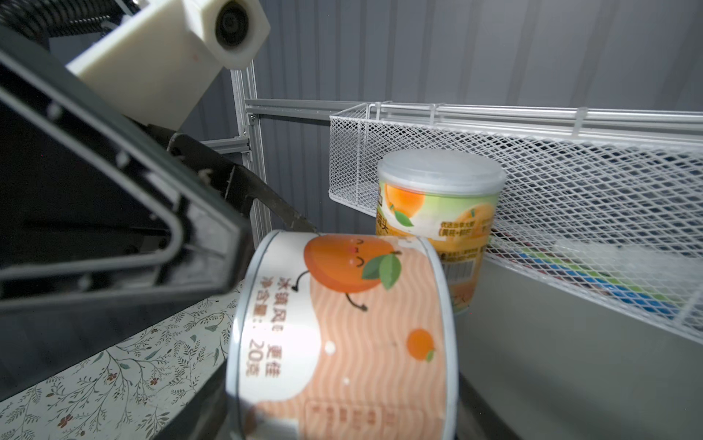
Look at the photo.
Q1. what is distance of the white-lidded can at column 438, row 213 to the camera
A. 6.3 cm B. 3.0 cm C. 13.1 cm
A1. C.

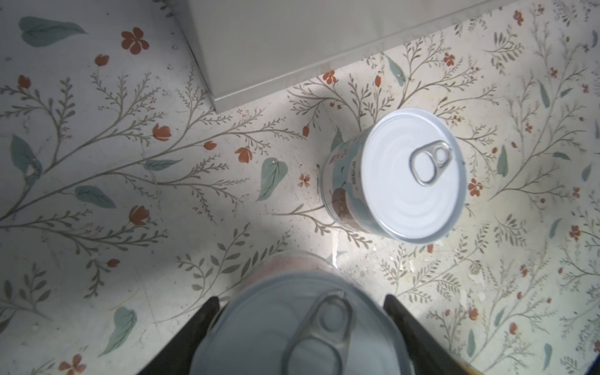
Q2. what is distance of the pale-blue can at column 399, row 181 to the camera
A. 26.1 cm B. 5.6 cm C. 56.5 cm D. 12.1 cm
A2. D.

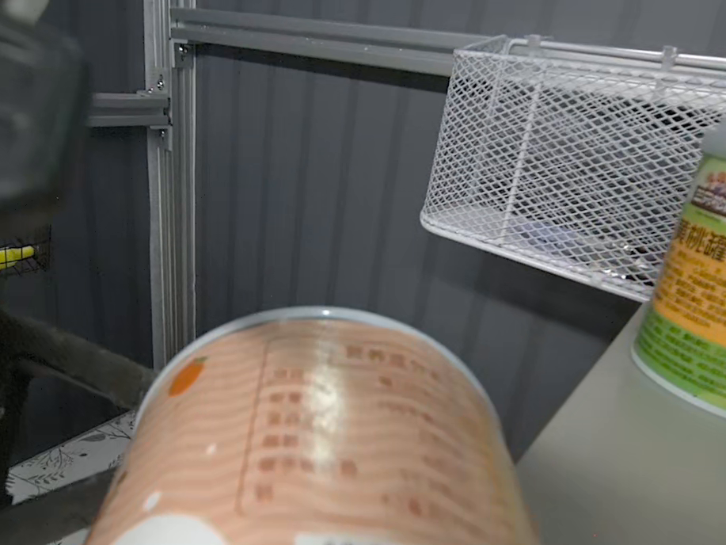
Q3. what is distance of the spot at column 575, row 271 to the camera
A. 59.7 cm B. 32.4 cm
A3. B.

